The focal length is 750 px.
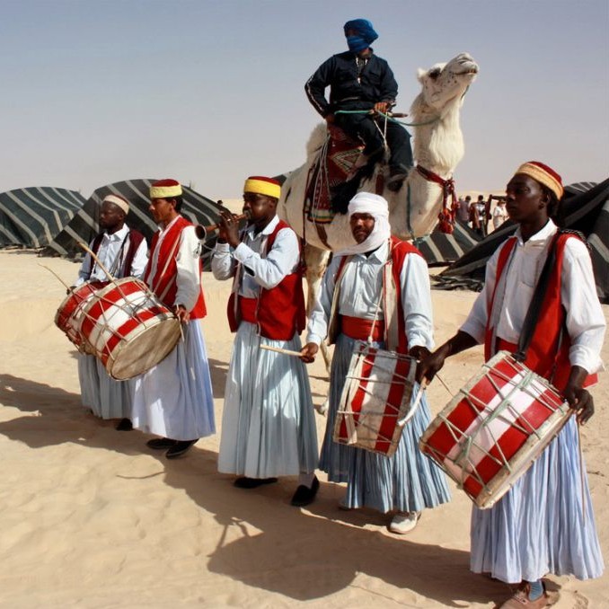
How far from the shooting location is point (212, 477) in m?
4.91

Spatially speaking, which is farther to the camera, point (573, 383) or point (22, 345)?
point (22, 345)

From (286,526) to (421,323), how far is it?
1427 mm

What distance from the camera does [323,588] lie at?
3.55 m

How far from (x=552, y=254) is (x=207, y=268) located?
11.9 metres

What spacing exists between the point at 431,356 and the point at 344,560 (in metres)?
1.21

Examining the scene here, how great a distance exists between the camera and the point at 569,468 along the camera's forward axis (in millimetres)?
3186

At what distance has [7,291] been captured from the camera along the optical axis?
36.7 ft

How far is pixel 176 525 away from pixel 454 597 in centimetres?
159

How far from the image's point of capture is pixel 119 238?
19.4 feet

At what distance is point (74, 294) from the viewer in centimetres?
496

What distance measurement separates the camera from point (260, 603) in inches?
133

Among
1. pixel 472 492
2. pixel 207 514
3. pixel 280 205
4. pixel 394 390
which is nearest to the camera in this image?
pixel 472 492

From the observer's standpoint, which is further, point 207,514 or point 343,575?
point 207,514

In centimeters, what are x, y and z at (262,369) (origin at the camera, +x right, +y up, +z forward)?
(-25, -39, 445)

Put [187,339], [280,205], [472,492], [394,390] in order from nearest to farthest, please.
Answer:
[472,492] < [394,390] < [187,339] < [280,205]

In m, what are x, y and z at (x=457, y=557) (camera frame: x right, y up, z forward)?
(0.81, -1.34, 3.97)

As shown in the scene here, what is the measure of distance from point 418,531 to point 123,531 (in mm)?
1654

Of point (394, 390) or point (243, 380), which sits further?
point (243, 380)

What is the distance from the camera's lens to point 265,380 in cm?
443

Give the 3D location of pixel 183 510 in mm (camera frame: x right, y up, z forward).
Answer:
(-700, -1194, 4348)

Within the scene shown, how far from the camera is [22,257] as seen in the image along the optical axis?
17.0m

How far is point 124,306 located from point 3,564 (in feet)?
5.47
